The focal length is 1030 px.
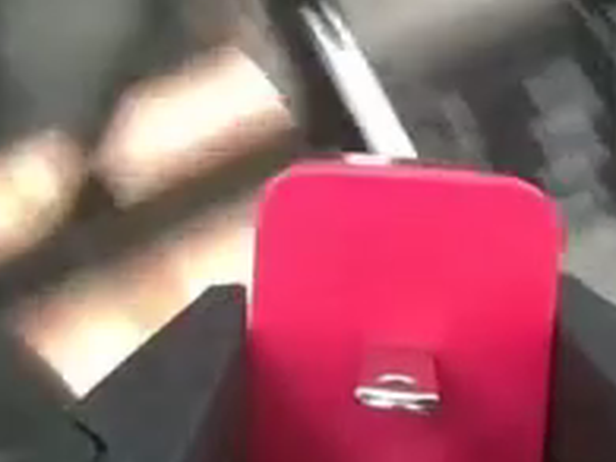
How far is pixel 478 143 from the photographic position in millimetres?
785

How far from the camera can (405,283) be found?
0.302 feet

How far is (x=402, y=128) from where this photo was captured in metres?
0.750

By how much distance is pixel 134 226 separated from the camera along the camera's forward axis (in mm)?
719

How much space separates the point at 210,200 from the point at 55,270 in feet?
0.379

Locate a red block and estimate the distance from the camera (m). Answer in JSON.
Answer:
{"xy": [393, 400], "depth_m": 0.089}

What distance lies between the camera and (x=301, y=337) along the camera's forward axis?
9.3cm

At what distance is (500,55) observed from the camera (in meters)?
0.764

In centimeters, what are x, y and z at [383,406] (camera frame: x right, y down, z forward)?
(0.7, 1.6, 9.4)

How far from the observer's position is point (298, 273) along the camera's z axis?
0.092m

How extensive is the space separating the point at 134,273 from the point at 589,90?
377 mm

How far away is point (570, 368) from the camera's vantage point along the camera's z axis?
3.47 inches

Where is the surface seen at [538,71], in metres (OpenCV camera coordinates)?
(0.174, -0.122, 0.770)

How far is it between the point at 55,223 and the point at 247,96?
0.626 feet
